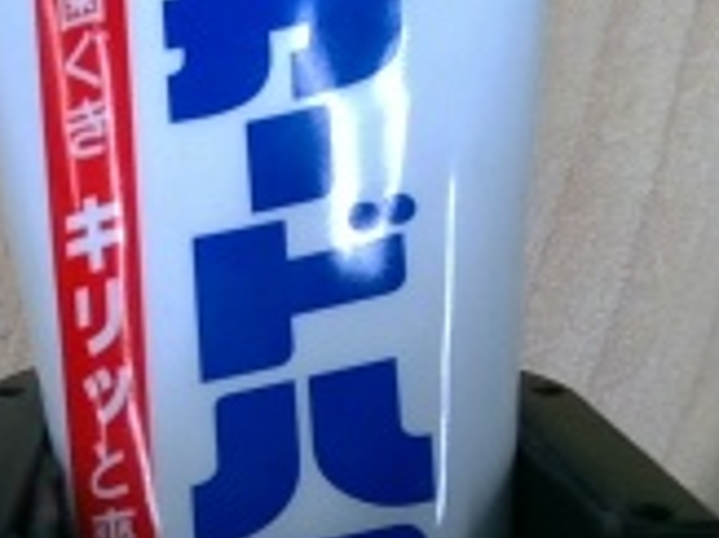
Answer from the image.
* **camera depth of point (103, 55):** 64 mm
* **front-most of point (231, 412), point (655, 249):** Point (231, 412)
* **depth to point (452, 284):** 72 mm
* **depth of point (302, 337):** 68 mm
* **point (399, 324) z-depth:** 70 mm
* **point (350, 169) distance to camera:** 68 mm
